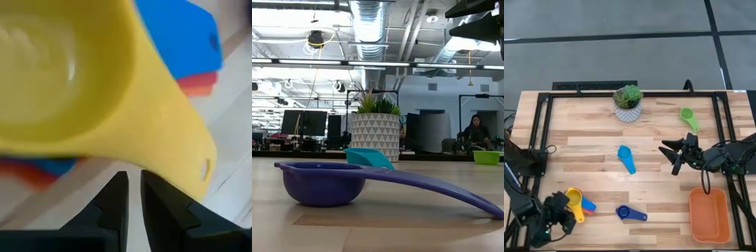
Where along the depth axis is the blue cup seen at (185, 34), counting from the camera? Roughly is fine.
16 cm

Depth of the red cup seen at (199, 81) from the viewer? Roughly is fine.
18 cm

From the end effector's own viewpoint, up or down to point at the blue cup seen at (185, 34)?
Up

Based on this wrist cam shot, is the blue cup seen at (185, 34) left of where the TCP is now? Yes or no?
No

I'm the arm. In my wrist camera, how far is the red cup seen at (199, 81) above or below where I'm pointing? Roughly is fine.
Up 3 cm

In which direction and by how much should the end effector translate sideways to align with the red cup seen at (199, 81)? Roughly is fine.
Right 6 cm

